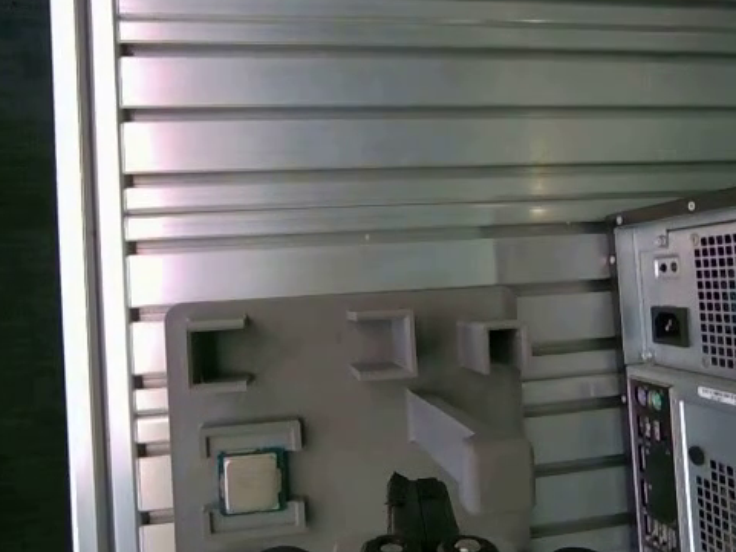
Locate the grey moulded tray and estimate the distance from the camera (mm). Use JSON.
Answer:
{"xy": [338, 404], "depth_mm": 371}

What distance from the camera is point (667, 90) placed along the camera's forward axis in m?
0.420

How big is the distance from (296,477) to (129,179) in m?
0.205

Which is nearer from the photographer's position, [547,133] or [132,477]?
[132,477]

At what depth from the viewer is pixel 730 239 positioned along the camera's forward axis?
32.1 centimetres

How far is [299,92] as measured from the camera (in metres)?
0.379

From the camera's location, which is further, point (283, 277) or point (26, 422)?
point (26, 422)

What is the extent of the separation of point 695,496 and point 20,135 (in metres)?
1.236

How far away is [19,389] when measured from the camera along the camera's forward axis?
44.72 inches

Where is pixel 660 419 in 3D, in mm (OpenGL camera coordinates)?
(178, -88, -363)

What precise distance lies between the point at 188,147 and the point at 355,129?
10.3cm

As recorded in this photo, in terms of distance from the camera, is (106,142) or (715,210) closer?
(715,210)

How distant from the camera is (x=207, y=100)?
370 mm

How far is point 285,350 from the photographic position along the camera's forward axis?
0.367 metres

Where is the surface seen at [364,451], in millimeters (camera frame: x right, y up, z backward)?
(-2, -108, -372)

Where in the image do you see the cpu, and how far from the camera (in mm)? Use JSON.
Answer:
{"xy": [248, 479], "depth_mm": 348}

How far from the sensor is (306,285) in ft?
1.230

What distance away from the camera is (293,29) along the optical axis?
0.379 metres

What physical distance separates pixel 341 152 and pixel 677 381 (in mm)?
243
